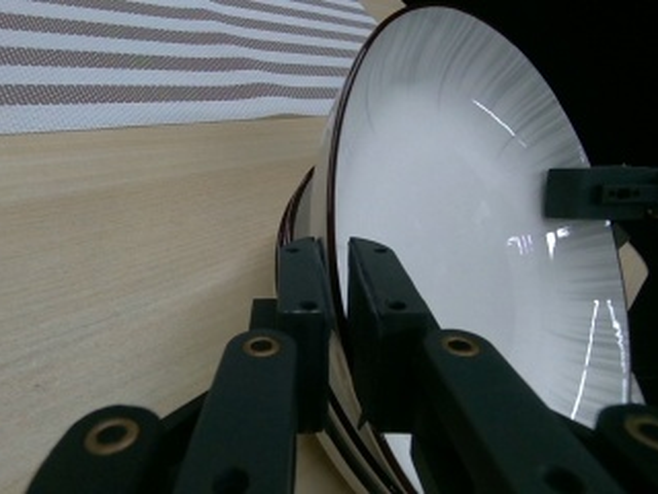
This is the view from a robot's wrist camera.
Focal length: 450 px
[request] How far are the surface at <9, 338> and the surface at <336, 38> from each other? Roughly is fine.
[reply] 331 mm.
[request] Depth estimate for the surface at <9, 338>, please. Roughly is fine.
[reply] 118 mm.
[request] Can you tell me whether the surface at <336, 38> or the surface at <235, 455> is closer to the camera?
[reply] The surface at <235, 455>.
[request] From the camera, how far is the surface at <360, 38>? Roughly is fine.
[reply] 397 mm.
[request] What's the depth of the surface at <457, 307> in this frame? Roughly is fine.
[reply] 187 mm.
